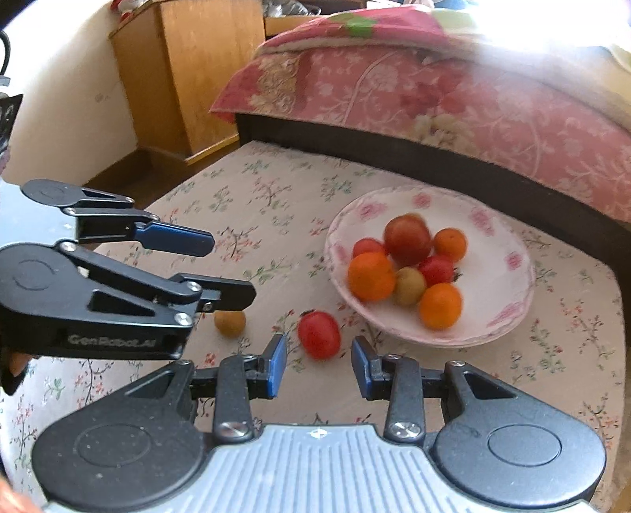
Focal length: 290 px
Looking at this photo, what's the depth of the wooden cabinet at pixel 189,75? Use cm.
62.0 centimetres
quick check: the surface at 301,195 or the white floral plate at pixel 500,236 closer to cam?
The white floral plate at pixel 500,236
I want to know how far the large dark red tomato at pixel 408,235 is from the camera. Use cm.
22.9 centimetres
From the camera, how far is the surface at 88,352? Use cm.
7.8 centimetres
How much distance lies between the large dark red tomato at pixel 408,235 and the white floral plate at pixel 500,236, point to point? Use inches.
4.1 inches
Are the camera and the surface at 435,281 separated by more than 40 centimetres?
No
